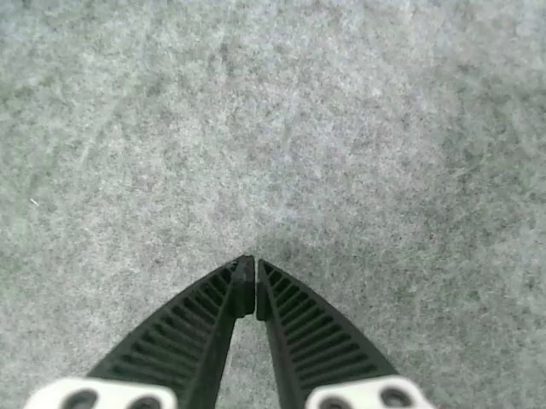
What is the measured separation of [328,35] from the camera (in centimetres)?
14.4

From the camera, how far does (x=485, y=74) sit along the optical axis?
14.4 centimetres

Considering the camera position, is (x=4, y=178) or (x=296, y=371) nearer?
(x=296, y=371)

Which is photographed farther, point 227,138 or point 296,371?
point 227,138

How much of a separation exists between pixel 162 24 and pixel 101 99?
0.036 metres

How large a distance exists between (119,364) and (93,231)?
70 millimetres

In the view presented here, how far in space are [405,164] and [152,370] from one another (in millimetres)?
106

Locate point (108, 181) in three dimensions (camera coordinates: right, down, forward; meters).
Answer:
(-0.062, -0.008, 0.138)

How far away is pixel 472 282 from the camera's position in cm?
13.8

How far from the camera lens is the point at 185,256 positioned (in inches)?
5.38

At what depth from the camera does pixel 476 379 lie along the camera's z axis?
0.135 meters

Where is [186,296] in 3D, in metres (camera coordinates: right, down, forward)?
(-0.026, 0.025, 0.105)

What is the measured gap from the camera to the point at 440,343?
136 millimetres

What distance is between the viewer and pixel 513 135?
0.466 ft

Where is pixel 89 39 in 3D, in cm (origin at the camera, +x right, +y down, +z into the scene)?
(-7.1, -6.1, 14.2)

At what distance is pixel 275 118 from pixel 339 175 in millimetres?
31

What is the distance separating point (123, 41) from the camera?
0.468 feet

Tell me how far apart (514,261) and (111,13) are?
0.173 metres

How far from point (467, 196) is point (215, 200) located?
0.091 metres

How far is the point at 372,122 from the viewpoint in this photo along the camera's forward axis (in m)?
0.142

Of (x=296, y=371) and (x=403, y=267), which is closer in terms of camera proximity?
(x=296, y=371)
